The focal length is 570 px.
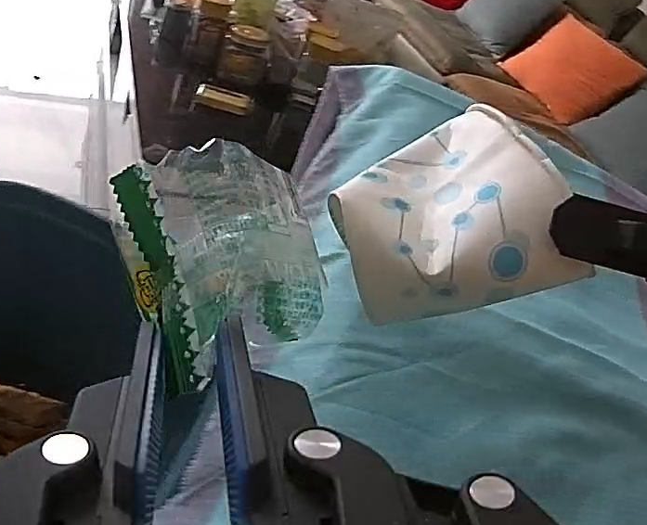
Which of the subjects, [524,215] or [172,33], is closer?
[524,215]

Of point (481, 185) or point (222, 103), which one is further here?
point (222, 103)

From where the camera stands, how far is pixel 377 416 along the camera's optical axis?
22.3 cm

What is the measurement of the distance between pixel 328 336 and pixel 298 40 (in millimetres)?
962

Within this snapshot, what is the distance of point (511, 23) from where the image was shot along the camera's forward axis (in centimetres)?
221.1

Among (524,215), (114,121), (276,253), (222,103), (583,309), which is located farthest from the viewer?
(114,121)

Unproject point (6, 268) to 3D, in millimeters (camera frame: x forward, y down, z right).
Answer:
(318, 8, -196)

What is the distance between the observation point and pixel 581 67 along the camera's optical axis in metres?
1.922

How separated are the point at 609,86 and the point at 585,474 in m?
2.022

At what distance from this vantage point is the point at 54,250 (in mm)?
317

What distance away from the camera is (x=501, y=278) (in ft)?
0.720

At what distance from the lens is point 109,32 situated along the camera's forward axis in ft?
6.562

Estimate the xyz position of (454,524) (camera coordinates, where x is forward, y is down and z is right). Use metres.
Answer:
(0.075, 0.038, 0.021)

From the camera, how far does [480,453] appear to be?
8.64 inches

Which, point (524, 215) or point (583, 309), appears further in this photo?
point (583, 309)

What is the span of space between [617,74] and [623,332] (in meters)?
1.916

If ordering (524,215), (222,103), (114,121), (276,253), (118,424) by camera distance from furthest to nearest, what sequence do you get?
(114,121) → (222,103) → (524,215) → (276,253) → (118,424)

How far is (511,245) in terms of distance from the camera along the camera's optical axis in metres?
0.216

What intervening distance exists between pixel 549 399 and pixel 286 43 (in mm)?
1002

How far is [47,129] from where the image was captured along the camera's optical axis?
1442mm

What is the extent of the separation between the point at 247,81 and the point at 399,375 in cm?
98.4

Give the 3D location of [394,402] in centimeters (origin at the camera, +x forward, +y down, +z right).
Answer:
(23.0, 5.7, 3.1)
